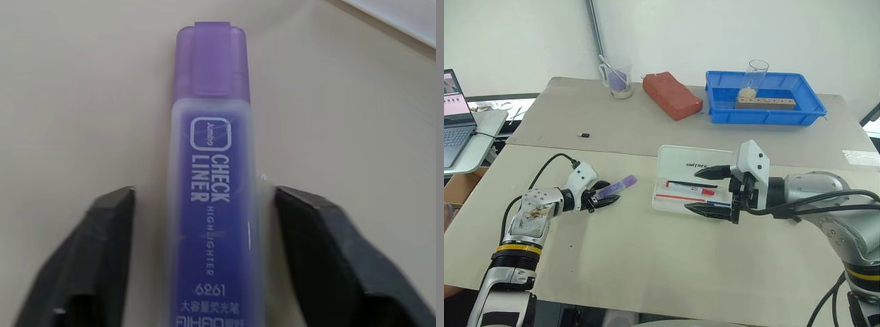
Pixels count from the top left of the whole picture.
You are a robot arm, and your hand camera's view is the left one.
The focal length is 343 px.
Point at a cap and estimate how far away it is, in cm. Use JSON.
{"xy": [213, 55], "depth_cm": 11.7}
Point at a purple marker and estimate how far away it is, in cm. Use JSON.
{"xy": [215, 233], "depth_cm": 8.8}
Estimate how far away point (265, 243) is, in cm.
10.2
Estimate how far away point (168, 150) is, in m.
0.12
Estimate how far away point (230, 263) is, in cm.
8.5
